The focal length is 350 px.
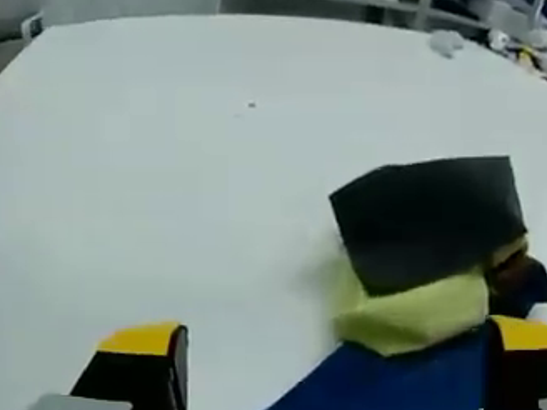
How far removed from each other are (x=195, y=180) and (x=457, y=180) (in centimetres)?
23.9

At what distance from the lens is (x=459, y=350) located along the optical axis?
8.50 inches

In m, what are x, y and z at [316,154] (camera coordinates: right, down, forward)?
(0.048, -0.058, 0.402)

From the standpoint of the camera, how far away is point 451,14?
2319 millimetres

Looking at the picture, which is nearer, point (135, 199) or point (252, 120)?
point (135, 199)

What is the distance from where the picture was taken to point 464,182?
0.224m

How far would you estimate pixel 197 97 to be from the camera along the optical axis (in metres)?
0.484

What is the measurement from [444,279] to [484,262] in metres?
0.038

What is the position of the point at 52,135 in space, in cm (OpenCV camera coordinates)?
(-28.2, -7.6, 37.8)

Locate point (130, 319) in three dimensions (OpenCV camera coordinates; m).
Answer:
(-0.102, 0.081, 0.227)

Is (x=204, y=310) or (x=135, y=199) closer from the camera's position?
(x=204, y=310)

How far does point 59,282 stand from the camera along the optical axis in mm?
238

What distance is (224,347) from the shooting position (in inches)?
8.71

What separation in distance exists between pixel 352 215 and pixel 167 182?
0.190 meters

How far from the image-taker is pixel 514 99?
2.251 ft

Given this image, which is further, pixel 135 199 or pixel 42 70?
pixel 42 70

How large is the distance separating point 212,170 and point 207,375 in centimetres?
21.2

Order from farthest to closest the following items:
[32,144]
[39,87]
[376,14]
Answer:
[376,14]
[39,87]
[32,144]

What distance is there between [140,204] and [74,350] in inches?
5.97

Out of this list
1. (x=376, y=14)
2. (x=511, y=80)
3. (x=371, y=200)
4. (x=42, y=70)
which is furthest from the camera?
(x=376, y=14)

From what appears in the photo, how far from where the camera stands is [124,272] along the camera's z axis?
256 millimetres

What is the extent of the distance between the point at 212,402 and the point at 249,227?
0.506ft

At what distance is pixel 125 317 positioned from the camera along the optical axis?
8.97 inches
